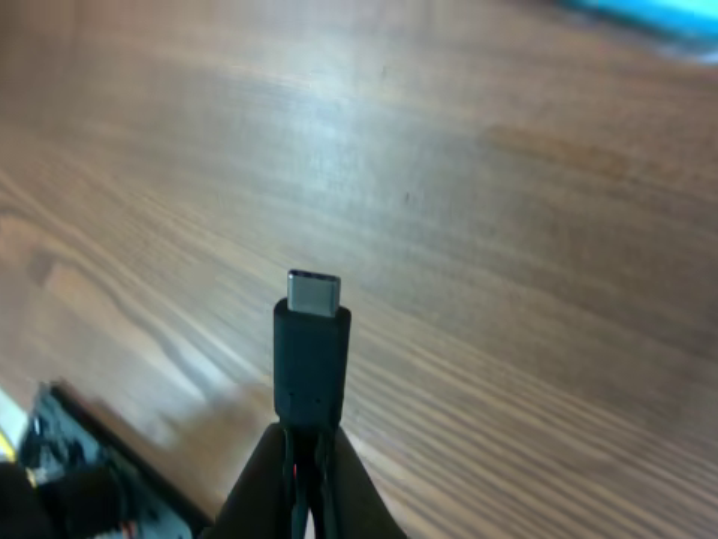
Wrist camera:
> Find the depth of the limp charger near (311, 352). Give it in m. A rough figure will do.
0.09
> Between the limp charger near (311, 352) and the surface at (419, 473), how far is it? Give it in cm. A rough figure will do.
27
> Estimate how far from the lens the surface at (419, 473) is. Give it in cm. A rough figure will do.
33
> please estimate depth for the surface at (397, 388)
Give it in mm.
336
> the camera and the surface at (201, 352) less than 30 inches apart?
yes
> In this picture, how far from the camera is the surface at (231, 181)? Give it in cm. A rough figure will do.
40
